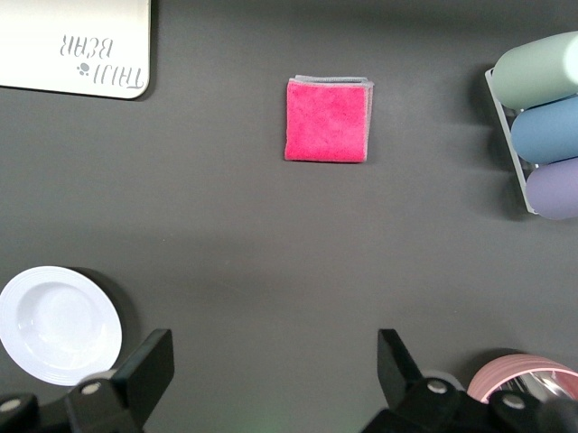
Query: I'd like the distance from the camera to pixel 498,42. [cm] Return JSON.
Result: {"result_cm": 48.5}
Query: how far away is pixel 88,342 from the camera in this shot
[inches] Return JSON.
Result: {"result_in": 24.1}
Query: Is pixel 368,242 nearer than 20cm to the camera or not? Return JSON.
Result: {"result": false}
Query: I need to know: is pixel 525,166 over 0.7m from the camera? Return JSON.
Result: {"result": false}
